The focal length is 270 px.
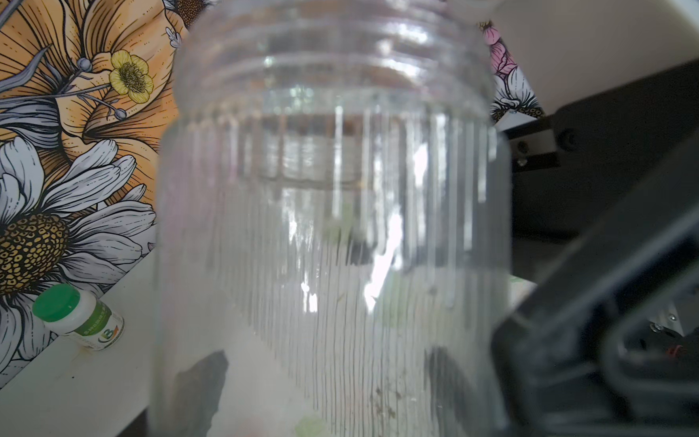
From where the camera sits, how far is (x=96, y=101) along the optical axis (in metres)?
0.327

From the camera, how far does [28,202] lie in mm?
296

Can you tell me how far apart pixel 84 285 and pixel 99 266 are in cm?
3.2

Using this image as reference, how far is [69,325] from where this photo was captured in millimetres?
302

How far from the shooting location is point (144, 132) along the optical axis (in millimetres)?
396

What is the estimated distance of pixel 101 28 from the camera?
1.009ft

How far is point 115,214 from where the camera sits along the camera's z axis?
15.54 inches

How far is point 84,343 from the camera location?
1.096 ft

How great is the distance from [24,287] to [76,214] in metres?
0.103

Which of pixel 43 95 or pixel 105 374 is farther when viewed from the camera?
pixel 105 374

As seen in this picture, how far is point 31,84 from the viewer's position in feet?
0.880

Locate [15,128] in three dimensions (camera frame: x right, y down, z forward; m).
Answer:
(-0.371, -0.093, 0.268)

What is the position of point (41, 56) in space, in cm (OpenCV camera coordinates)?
(-34.1, -16.8, 26.9)

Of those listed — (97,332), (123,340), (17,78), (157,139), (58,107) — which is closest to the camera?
(17,78)

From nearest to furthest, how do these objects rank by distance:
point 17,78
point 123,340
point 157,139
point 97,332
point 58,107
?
point 17,78, point 58,107, point 97,332, point 123,340, point 157,139

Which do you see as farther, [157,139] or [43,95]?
[157,139]

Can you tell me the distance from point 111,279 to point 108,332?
114mm

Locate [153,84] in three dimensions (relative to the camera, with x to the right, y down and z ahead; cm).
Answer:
(-30.1, -19.2, 38.5)

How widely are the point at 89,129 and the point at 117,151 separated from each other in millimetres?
43

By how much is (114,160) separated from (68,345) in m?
0.259

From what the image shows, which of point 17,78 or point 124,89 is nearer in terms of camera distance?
point 17,78

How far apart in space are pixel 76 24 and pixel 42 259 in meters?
0.282

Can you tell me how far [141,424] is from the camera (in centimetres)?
6.6
